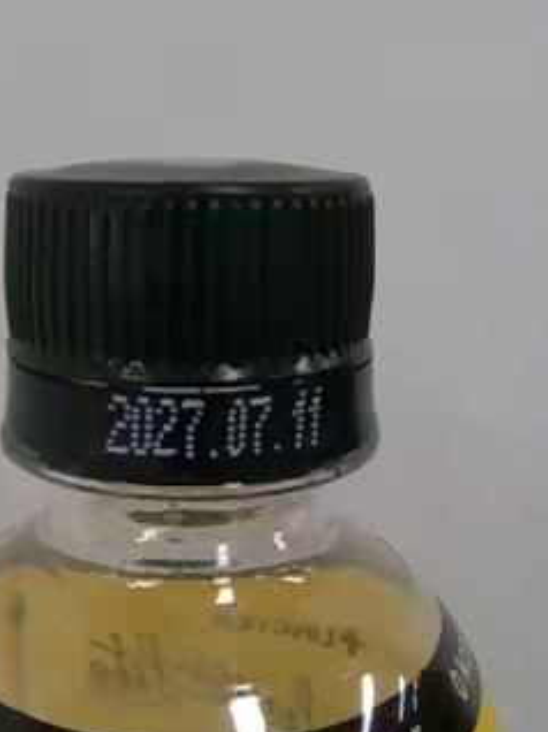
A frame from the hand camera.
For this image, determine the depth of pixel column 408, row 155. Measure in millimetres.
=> Estimated at 203 mm.
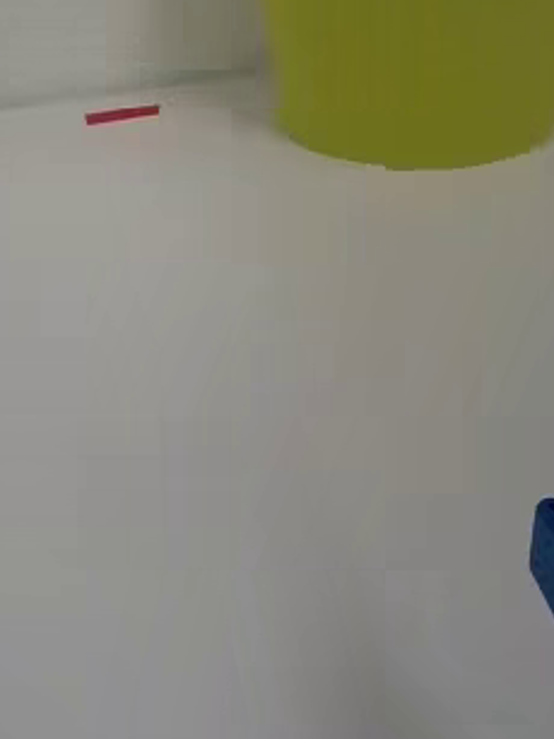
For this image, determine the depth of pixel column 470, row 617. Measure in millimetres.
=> Estimated at 262 mm.
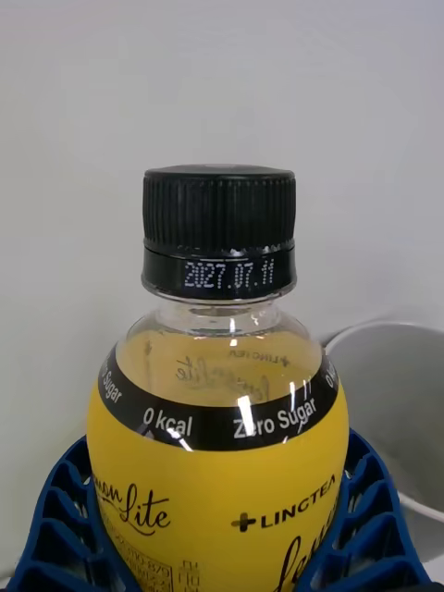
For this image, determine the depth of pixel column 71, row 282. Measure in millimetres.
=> Estimated at 239 mm.
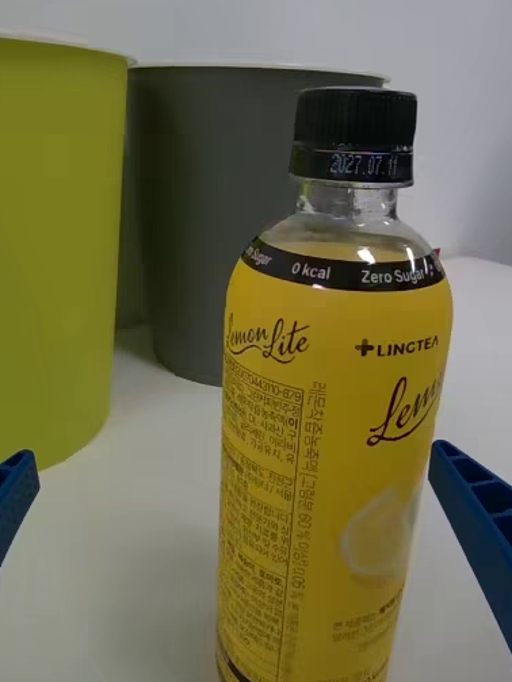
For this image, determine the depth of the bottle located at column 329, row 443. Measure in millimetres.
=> Estimated at 135 mm.
